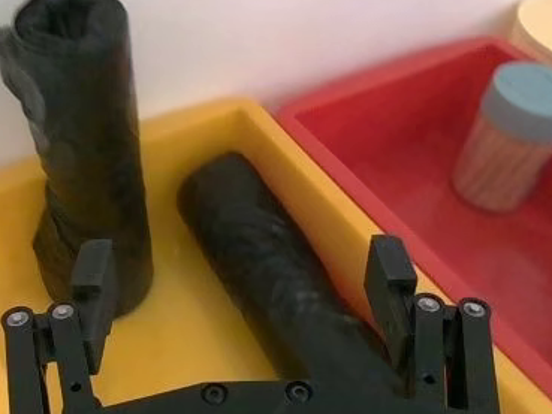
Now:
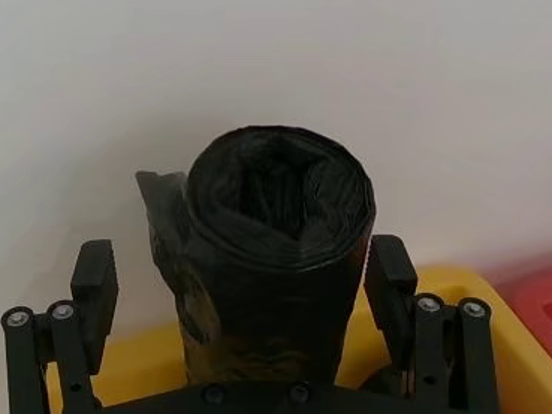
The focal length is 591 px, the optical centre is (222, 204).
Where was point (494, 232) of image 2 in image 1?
[258, 67]
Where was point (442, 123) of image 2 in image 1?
out of view
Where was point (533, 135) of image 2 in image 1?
out of view
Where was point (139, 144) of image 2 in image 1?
out of view
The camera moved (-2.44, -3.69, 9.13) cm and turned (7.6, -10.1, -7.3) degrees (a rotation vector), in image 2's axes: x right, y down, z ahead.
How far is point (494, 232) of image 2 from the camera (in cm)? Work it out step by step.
Match in image 1: (258, 67)
Lens distortion: small
Corrected for the turn = (258, 67) rotated by (-7.6, 10.1, 7.3) degrees = (375, 157)
Shift in x = 375 - 494 = -119 px
Pixels from centre = 375 - 222 = 153 px
Depth = (focal length · move right - pixels from centre · move ahead) / shift = (591 · (-2.44) - 153 · 9.13) / (-119) = (-1442.04 - 1396.89) / (-119) = -2838.93 / (-119) = 23.9 cm
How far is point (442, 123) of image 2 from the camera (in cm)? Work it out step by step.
Match in image 1: out of view, so can't triangulate
Depth by eye ≈ 19.0 cm
